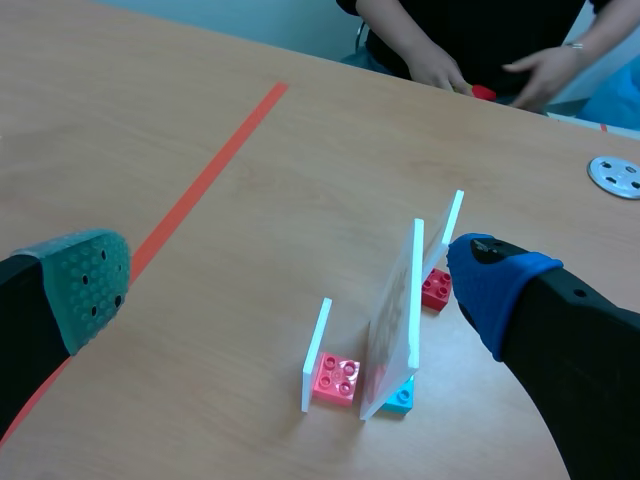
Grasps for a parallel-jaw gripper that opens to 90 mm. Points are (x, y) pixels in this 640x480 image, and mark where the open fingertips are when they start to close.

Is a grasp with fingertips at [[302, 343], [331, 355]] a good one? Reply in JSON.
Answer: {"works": true}

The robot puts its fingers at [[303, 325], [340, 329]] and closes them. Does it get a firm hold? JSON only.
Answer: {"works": true}

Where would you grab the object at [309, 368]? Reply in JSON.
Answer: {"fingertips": [[297, 345], [335, 356]]}

